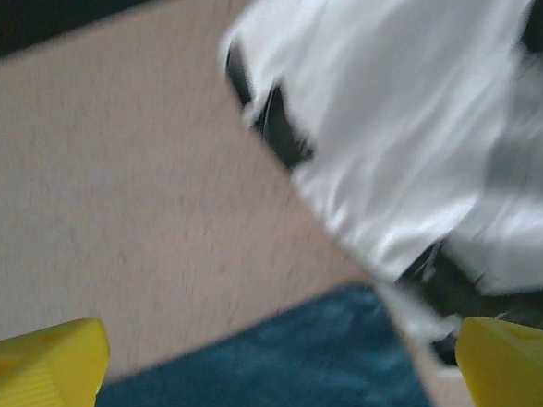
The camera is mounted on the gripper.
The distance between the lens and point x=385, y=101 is 17.9 centimeters.
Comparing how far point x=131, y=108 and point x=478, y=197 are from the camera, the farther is point x=131, y=108.
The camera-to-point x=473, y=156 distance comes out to 16.4 centimeters.
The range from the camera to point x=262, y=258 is 29.7 centimeters.
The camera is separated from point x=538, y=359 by 6.7 centimeters.
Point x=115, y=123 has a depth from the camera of 36.9 centimeters.
